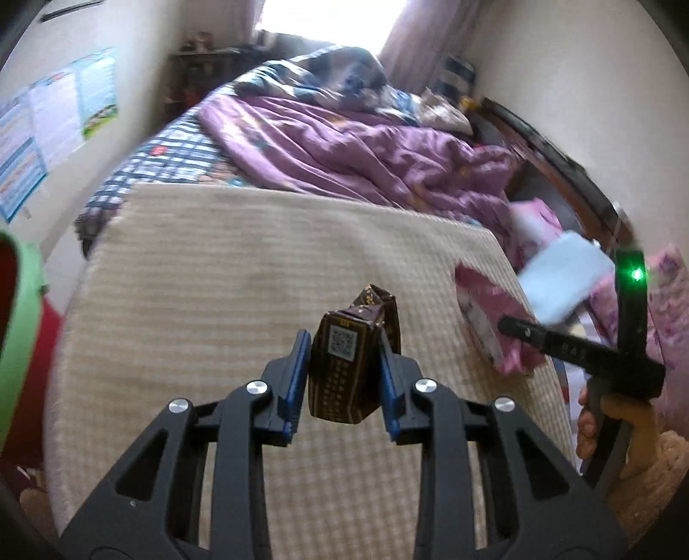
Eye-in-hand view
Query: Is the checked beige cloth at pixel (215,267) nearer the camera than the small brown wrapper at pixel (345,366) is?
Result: no
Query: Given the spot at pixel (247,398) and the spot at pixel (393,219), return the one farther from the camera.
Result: spot at pixel (393,219)
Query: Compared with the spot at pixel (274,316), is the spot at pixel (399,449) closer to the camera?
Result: yes
